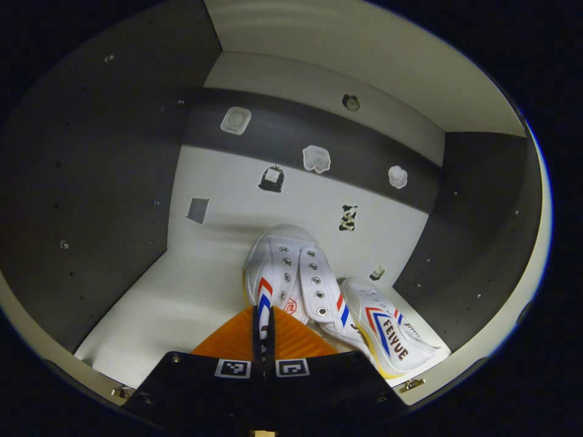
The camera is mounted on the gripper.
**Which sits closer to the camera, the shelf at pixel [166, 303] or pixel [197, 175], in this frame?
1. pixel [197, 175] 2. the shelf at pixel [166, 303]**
2

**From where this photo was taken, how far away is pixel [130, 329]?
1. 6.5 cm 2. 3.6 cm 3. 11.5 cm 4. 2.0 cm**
3

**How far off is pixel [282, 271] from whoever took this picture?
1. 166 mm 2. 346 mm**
1

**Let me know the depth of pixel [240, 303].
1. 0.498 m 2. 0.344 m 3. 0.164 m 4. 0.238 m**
4

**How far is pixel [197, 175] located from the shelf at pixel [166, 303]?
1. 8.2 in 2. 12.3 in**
1

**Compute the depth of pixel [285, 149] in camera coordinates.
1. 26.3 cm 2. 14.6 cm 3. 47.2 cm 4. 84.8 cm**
1

